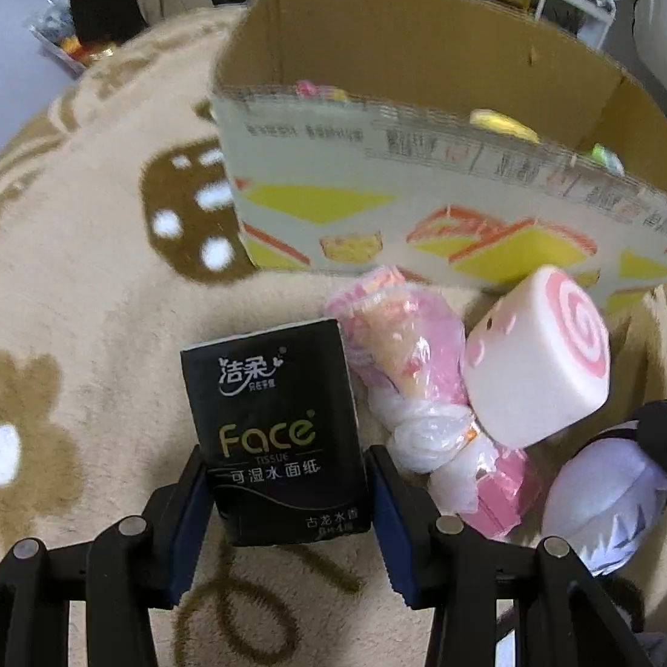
If the robot exchanged the positions of the black tissue pack and the pink swirl roll plush, would the pink swirl roll plush appear on the right or left of the black tissue pack?
left
In the camera view, does sliding the pink swirl roll plush away from the black tissue pack mean moving it left or right?
right
